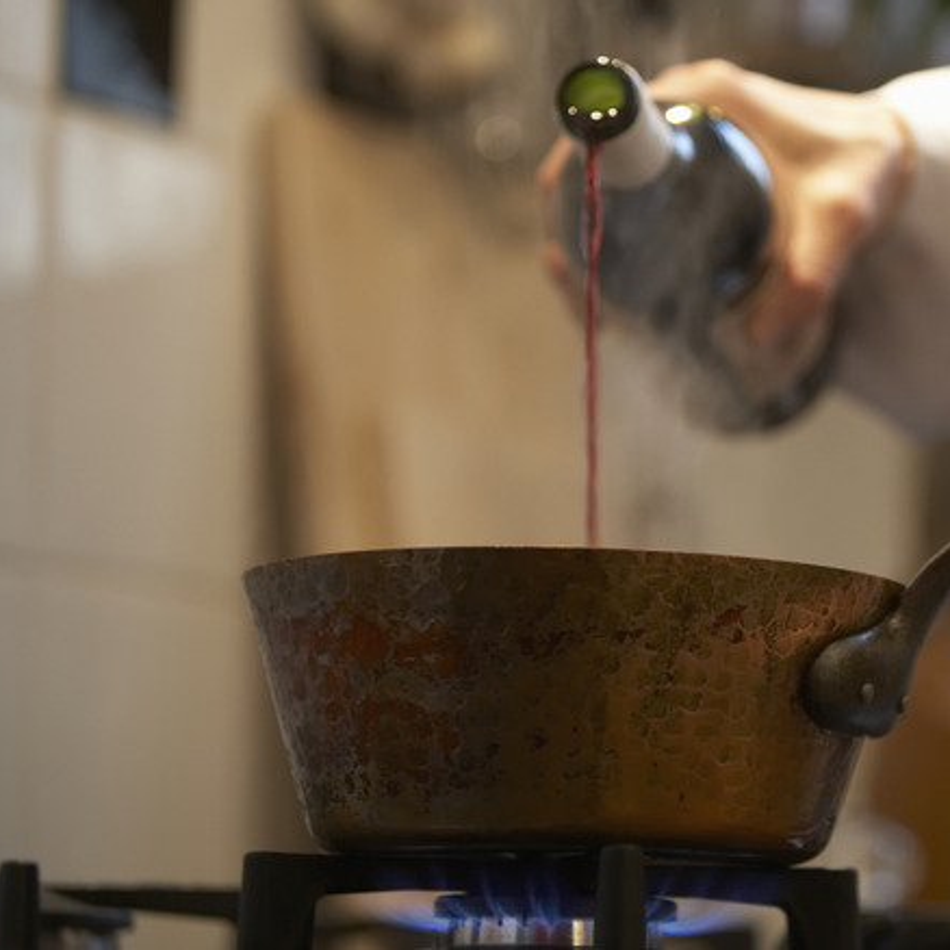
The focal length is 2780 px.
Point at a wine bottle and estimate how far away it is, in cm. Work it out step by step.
Pixel: (684, 239)
Edge pixels: (593, 61), (771, 426)
Span in the image = sqrt((771 - 593)**2 + (426 - 61)**2) = 406 px
Physical span ~ 14.6 cm
Depth = focal length * physical span / span in the image = 2780 * 14.6 / 406 = 100.0 cm
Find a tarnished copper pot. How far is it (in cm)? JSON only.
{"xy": [597, 688], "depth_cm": 78.1}
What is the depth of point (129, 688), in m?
1.253
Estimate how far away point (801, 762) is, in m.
0.806
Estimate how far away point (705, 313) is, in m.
1.047
